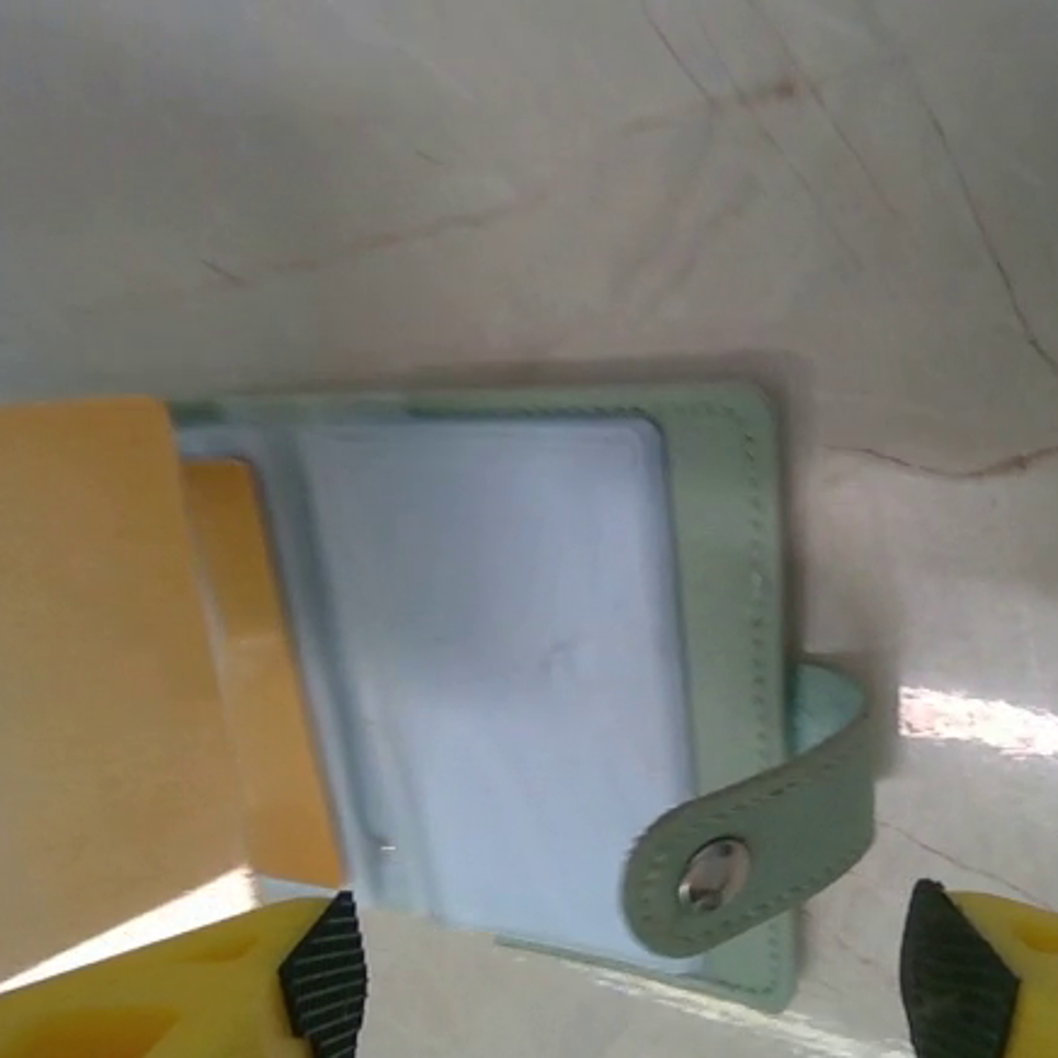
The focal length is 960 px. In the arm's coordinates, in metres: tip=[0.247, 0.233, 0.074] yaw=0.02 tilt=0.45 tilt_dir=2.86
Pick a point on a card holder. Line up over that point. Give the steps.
Card holder: at (583, 763)
Spot straight below the gripper: (705, 835)
Gap right in the picture ~ -0.034 m
Gap up in the picture ~ -0.017 m (measured parallel to the ground, though from here the point appears above the landing spot)
Picture right, in the arm's axes = (cos(yaw), sin(yaw)) = (cos(0.02), sin(0.02)) = (1.000, 0.020)
Picture up, in the arm's axes = (-sin(yaw), cos(yaw)) = (-0.020, 1.000)
Move = gap right * picture right + gap up * picture up = -0.034 * (1.000, 0.020) + (-0.017) * (-0.020, 1.000) = (-0.034, -0.018) m
Goal = tip + move = (0.247, 0.233) + (-0.034, -0.018) = (0.213, 0.215) m
Length of the move = sqrt((-0.034)**2 + (-0.018)**2) = 0.038 m
Already lined up (within 0.02 m)? 0.038 >= 0.02, so no
